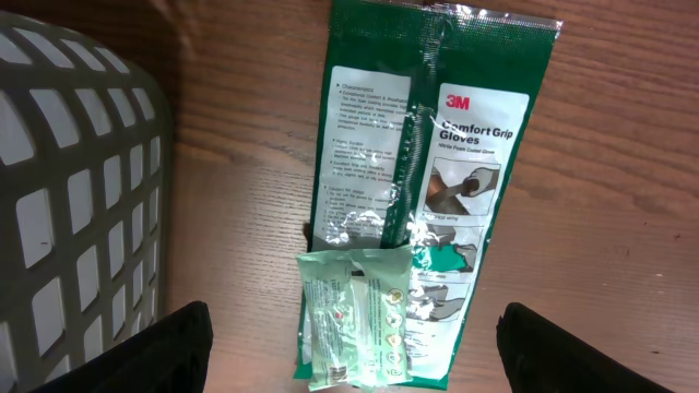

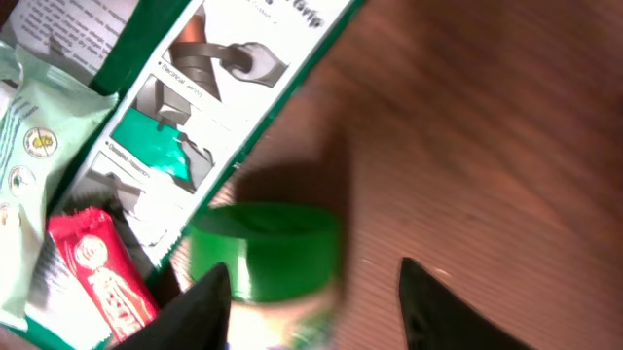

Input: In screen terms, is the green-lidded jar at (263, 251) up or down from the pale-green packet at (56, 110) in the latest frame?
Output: Down
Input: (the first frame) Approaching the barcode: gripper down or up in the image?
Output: Down
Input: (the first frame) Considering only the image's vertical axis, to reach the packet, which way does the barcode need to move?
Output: Up
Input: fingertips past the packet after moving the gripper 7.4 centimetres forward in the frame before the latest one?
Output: No
